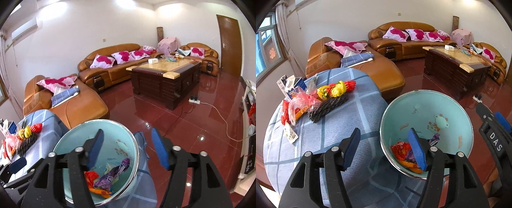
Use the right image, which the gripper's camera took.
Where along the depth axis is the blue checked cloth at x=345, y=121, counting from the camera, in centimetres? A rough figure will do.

19

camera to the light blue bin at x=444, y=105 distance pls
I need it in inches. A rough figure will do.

10

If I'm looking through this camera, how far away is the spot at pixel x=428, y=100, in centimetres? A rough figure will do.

27

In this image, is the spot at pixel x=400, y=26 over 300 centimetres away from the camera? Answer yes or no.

No

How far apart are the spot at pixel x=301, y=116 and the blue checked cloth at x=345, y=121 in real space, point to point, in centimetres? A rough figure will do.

19

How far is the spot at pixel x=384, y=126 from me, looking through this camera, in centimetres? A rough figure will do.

20

